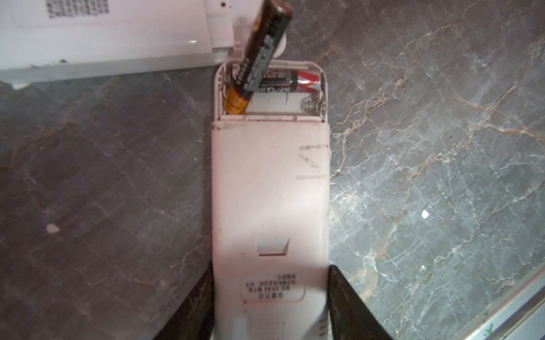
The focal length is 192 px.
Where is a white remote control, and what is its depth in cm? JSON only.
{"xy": [270, 182], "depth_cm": 8.4}
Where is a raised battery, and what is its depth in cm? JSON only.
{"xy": [259, 56], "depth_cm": 7.1}
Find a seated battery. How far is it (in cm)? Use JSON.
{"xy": [291, 81], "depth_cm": 9.0}
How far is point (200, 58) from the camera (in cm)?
8.7
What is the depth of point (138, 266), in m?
0.093
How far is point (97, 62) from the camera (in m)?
0.077
